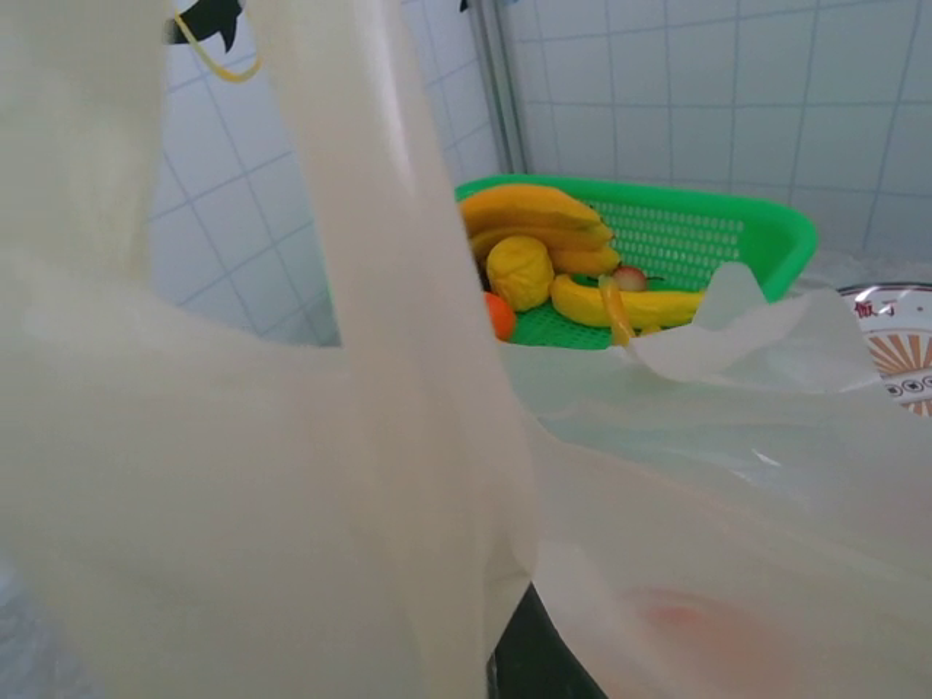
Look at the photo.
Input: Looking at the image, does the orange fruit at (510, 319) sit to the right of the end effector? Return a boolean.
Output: true
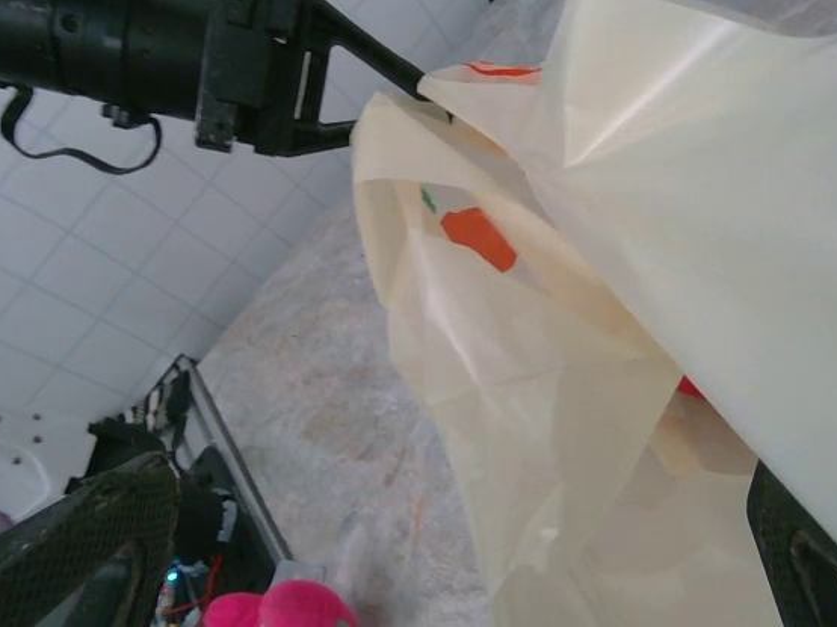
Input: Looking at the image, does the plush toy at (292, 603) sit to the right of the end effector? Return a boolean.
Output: false
